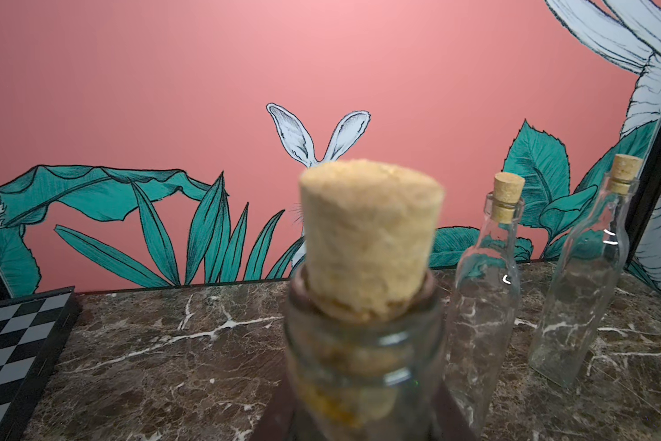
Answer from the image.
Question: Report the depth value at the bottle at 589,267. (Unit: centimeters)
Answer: The depth is 32.3 cm.

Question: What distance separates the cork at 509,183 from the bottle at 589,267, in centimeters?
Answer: 17.8 cm

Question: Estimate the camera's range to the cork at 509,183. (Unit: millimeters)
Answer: Maybe 235 mm.

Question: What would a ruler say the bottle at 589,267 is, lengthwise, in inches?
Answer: around 10.7 in

